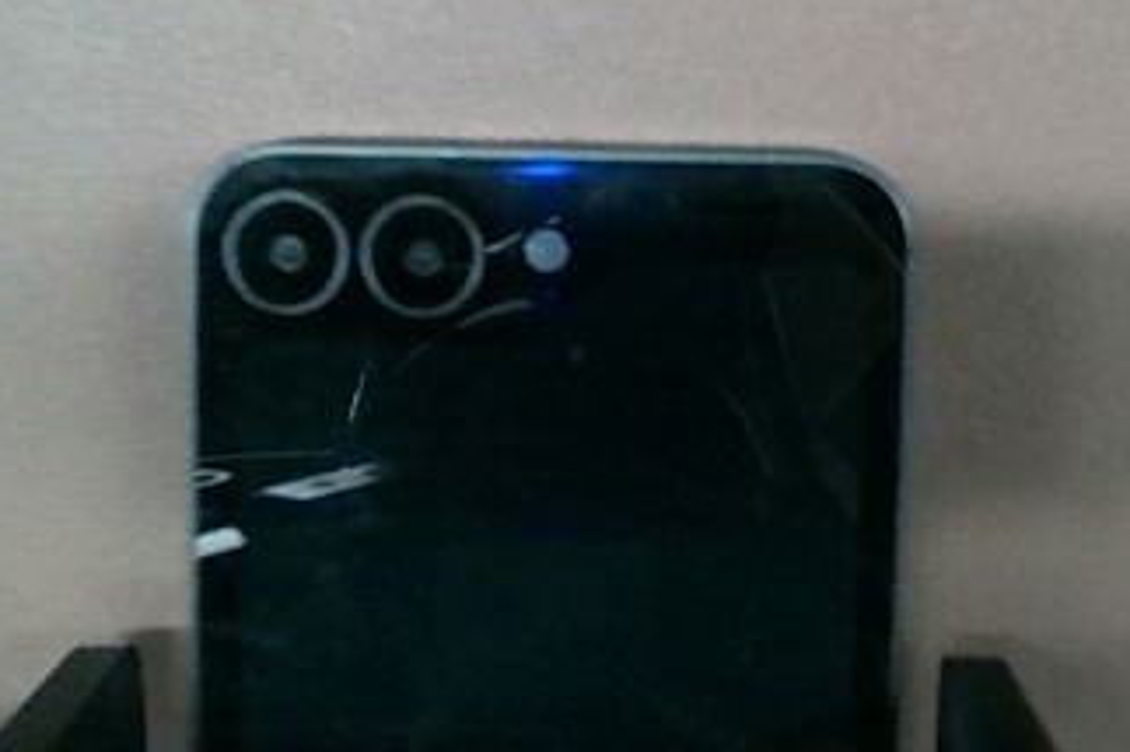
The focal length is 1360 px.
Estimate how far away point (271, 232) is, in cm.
13.6
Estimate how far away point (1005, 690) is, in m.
0.14
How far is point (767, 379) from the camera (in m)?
0.14
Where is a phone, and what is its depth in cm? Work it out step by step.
Pixel: (551, 410)
Opposite edges: (196, 538), (896, 547)
Apparent size = √((896 - 196)² + (547 - 538)²) = 700 px
Real size ≈ 7.1 cm
Depth = focal length · real size / apparent size = 1360 · 7.1 / 700 = 13.8 cm
